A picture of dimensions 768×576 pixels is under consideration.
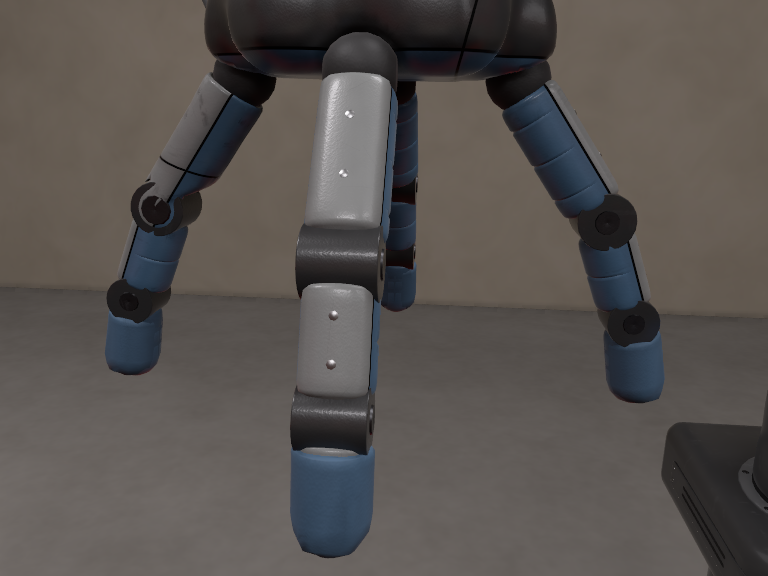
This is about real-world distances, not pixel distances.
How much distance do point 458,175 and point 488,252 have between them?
1.533 ft

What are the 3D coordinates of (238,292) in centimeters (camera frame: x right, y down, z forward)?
(-87.0, 2.7, 403.2)

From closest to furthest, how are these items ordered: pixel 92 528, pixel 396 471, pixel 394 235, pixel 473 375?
pixel 394 235 → pixel 92 528 → pixel 396 471 → pixel 473 375

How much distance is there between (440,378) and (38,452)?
1.556 m

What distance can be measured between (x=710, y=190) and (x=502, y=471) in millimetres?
2255

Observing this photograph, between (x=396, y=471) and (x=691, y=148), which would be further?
(x=691, y=148)

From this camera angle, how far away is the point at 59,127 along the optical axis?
386.5cm

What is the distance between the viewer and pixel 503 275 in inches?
151.29

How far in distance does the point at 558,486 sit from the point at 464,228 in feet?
6.342

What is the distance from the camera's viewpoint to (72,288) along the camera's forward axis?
413.4 cm

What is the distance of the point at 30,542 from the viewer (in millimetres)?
1821

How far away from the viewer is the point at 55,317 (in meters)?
3.631

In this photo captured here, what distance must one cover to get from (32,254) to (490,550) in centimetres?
345.3

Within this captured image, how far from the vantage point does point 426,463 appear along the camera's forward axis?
2.237 metres

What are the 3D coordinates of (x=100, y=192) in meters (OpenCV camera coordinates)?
(-1.660, -0.559, 3.947)

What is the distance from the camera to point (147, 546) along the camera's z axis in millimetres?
1811

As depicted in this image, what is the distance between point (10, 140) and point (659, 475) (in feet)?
12.502

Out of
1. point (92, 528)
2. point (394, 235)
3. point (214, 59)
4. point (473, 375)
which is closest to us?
point (394, 235)

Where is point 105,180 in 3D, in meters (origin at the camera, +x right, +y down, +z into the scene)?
(-1.621, -0.626, 3.924)

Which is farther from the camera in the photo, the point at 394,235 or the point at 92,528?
the point at 92,528

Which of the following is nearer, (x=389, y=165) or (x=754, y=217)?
(x=389, y=165)

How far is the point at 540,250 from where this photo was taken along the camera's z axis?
378.2cm

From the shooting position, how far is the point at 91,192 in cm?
395.3
